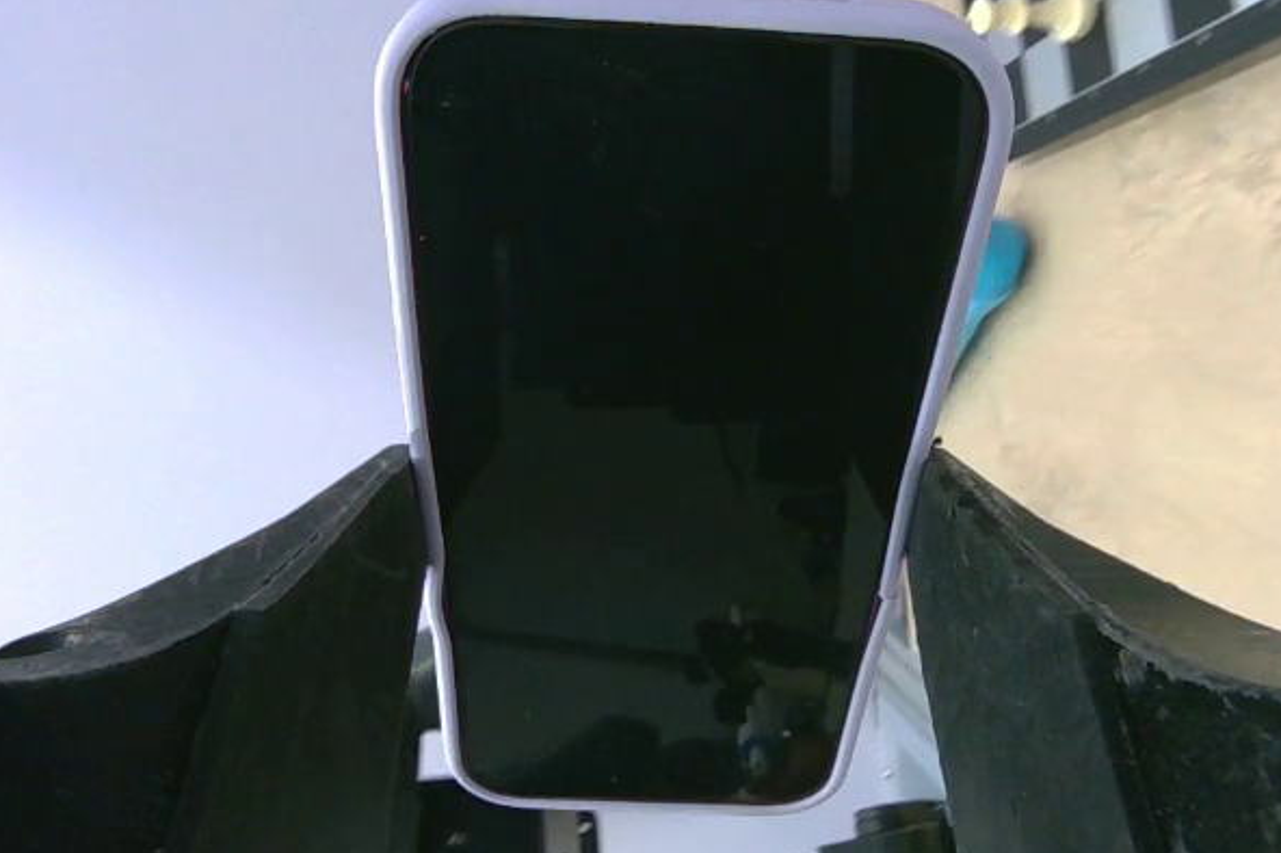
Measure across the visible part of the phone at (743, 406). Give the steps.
Physical span ~ 7.3 cm
Edge pixels: (402, 386), (940, 419)
Span in pixels = sqrt((940 - 402)**2 + (419 - 386)**2) = 539 px
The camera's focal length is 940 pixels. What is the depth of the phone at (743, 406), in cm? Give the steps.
Distance from the camera = focal length * physical span / span in pixels = 940 * 7.3 / 539 = 12.7 cm
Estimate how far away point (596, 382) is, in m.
0.12
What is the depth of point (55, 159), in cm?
69.3
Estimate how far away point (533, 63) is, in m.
0.10
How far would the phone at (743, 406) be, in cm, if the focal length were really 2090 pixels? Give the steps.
Distance from the camera = focal length * physical span / span in pixels = 2090 * 7.3 / 539 = 28.3 cm
